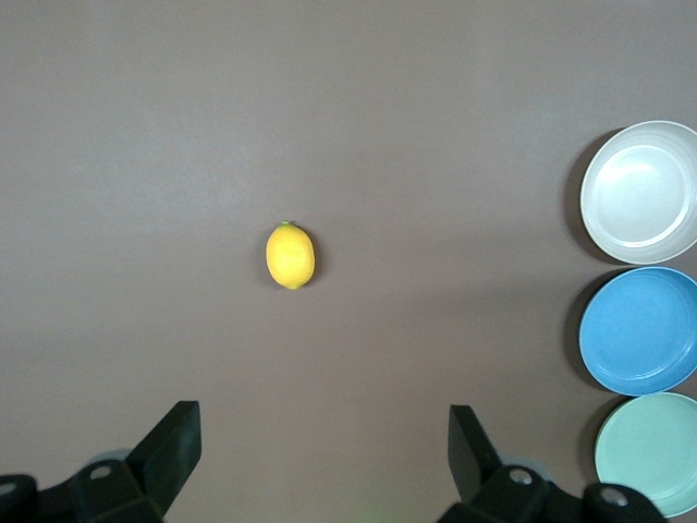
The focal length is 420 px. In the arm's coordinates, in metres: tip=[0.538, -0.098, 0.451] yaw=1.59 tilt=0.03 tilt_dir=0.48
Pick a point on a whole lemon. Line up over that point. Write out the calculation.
Whole lemon: at (289, 245)
Going straight down, the gripper lands at: (340, 274)
Gap right in the picture ≈ -0.061 m
Gap up in the picture ≈ 0.045 m
Picture right, in the arm's axes = (cos(yaw), sin(yaw)) = (cos(1.59), sin(1.59)) = (-0.019, 1.000)
Picture up, in the arm's axes = (-sin(yaw), cos(yaw)) = (-1.000, -0.019)
Move = gap right × picture right + gap up × picture up = -0.061 × (-0.019, 1.000) + 0.045 × (-1.000, -0.019) = (-0.044, -0.062) m
Target = tip + move = (0.538, -0.098) + (-0.044, -0.062) = (0.494, -0.160) m
Length of the move = √((-0.044)² + (-0.062)²) = 0.076 m
Lined up before moving (within 0.02 m)? 0.076 ≥ 0.02, so no
